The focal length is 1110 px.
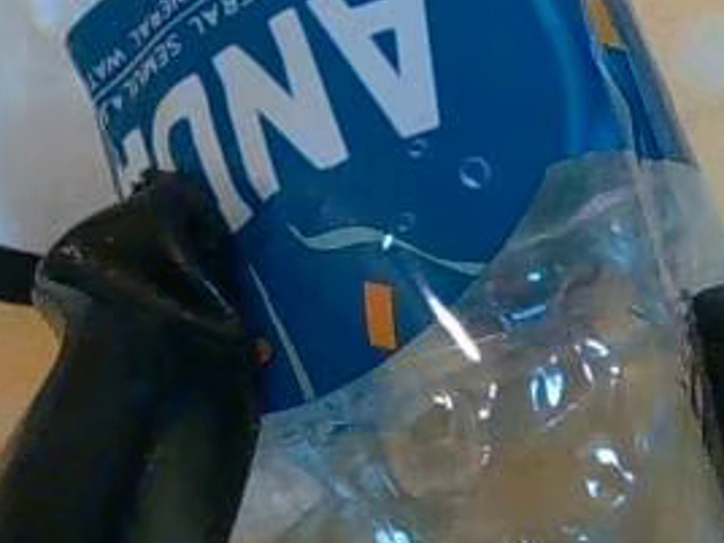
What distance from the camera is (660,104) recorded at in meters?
0.108

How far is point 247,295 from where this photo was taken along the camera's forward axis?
0.335 feet

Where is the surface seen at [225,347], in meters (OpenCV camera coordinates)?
(-0.011, 0.006, 0.091)

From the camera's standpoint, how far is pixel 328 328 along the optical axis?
9.8cm

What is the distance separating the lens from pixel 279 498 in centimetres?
10.3

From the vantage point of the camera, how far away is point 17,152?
0.418ft

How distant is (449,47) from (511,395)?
0.104ft

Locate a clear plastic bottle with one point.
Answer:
(401,160)

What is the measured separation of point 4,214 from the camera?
0.125 meters

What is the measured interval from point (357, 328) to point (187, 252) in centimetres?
1.6

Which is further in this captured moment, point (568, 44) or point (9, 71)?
point (9, 71)

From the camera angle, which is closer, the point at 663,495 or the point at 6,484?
the point at 6,484

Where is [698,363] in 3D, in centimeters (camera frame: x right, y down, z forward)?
(3.0, 0.8, 9.7)

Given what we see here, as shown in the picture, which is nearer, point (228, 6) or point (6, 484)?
point (6, 484)

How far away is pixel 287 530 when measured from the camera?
104mm

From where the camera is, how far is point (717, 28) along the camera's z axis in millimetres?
148

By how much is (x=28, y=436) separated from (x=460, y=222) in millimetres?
41

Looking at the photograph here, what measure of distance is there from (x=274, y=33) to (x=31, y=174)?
0.130ft
